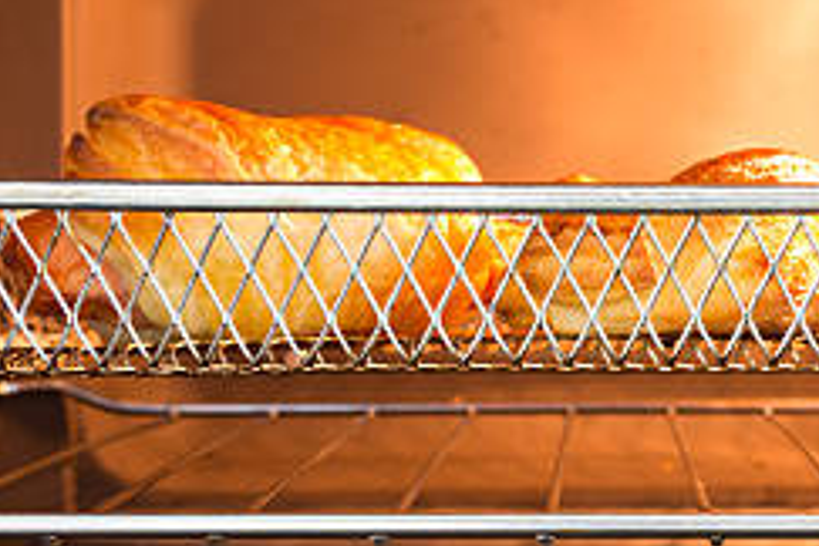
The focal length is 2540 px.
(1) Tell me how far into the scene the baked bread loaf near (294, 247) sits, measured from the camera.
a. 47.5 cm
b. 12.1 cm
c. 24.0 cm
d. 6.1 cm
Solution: a.
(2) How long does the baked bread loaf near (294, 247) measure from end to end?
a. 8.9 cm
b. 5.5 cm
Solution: a.
